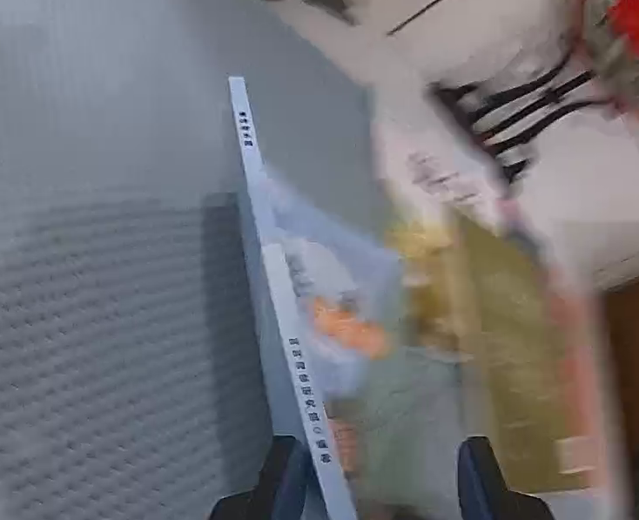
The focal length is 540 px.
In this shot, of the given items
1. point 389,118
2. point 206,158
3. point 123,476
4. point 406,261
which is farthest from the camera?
point 389,118

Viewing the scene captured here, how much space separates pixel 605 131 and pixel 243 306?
54.7cm

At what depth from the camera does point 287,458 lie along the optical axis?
0.102 m

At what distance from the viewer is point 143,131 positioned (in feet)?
0.768

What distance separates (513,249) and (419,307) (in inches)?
6.97

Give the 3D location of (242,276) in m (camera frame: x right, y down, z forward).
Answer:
(-0.035, 0.007, 0.242)

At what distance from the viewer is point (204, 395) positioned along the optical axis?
0.201 meters

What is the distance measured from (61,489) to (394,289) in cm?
21.9

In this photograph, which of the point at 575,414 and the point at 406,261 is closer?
the point at 406,261

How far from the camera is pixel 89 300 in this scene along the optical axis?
18.3 cm

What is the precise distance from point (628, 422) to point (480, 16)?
1.769 ft

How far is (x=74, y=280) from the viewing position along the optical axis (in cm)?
18.1

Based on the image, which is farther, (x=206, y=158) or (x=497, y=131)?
(x=497, y=131)

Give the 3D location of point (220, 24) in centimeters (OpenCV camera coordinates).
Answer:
(-6.5, -15.0, 31.6)

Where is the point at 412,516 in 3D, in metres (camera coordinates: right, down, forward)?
(0.040, 0.114, 0.217)

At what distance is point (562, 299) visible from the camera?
1.776ft

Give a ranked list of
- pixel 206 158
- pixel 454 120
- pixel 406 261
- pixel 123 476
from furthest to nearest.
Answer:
pixel 454 120 → pixel 406 261 → pixel 206 158 → pixel 123 476

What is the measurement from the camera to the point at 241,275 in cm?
24.2

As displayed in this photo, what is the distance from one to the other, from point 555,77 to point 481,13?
0.105 metres

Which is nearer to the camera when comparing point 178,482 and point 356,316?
point 178,482

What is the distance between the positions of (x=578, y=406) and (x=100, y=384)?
0.434m

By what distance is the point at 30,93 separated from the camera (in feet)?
0.643

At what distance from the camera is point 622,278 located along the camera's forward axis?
747 millimetres
